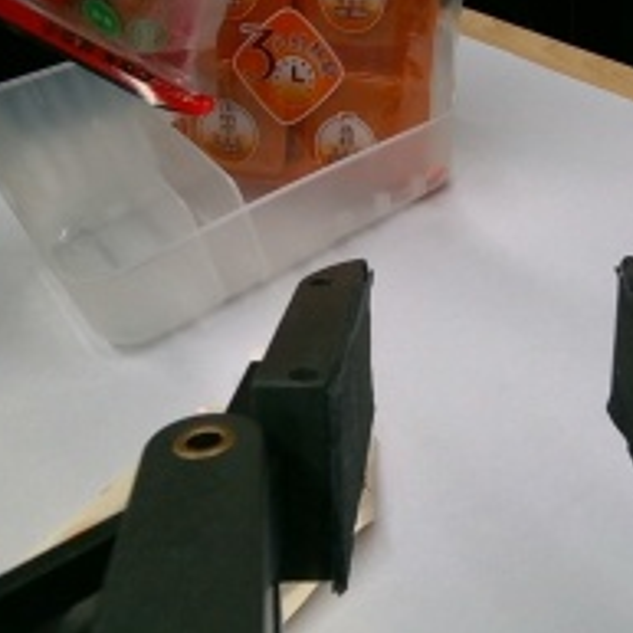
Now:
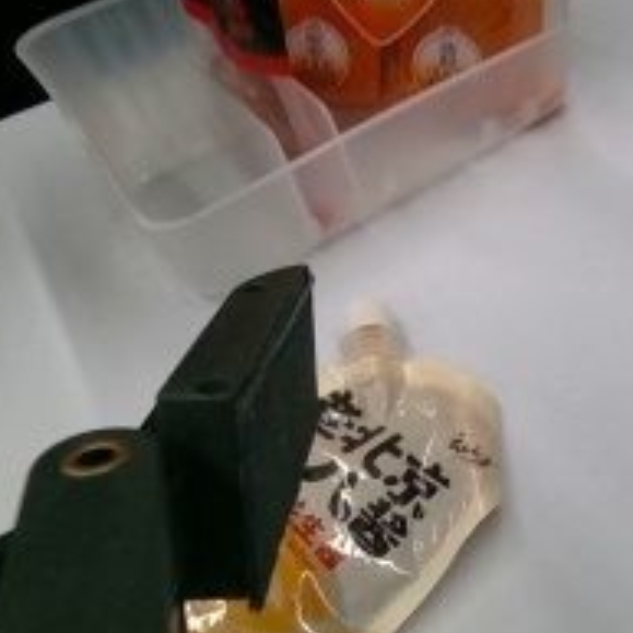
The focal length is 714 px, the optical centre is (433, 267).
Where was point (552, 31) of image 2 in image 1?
[438, 118]
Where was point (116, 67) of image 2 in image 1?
[40, 134]
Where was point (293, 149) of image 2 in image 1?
[202, 214]
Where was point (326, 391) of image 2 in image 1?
hidden
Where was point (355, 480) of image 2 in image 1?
hidden
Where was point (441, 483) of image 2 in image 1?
hidden
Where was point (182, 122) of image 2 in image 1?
[99, 186]
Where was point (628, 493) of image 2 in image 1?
[482, 511]
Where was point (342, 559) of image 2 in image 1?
hidden
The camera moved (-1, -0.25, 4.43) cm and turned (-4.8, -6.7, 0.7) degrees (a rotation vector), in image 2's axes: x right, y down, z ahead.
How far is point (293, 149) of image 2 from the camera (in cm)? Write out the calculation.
Same point in image 1: (202, 214)
Lens distortion: small
Without the rotation = (202, 214) rotated by (4.8, 6.7, -0.7) degrees = (289, 158)
Shift in y = 158 - 149 = 9 px, too small to triangulate
Estimated depth ≈ 30.6 cm
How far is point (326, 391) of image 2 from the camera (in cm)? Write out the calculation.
Same point in image 1: hidden, so can't triangulate
Estimated depth ≈ 24.5 cm
